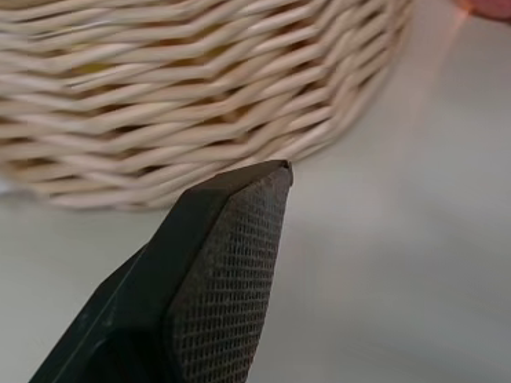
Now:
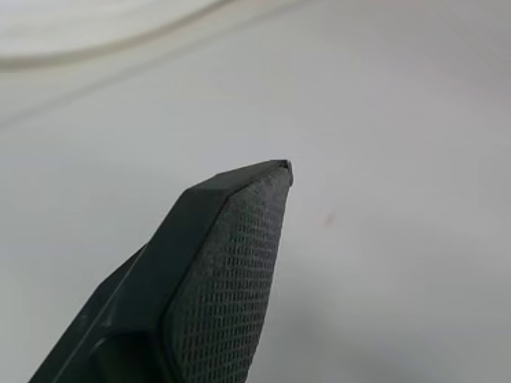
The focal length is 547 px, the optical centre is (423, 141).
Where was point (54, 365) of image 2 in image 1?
on the gripper
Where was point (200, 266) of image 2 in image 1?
on the gripper
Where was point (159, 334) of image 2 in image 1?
on the gripper
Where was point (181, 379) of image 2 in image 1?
on the gripper
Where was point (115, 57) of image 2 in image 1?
out of view
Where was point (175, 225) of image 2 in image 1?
on the gripper
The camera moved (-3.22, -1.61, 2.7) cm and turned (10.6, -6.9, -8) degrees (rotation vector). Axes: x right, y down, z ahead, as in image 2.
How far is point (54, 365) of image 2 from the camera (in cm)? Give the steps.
In image 1: it moves with the camera, so can't triangulate
Estimated depth ~ 5.6 cm
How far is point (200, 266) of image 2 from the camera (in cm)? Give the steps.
In image 1: it moves with the camera, so can't triangulate
Estimated depth ~ 6.6 cm
